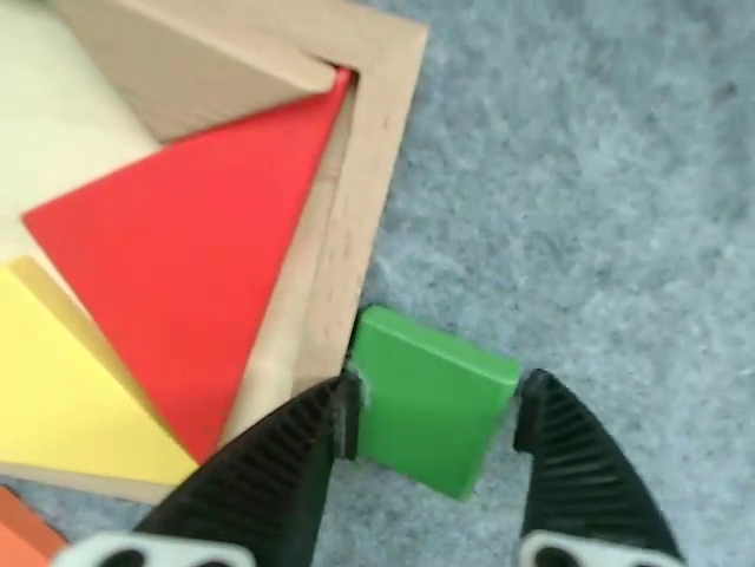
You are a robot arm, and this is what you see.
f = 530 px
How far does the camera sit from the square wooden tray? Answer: About 9.3 cm
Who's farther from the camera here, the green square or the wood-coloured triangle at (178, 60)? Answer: The green square
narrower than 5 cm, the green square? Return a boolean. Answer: True
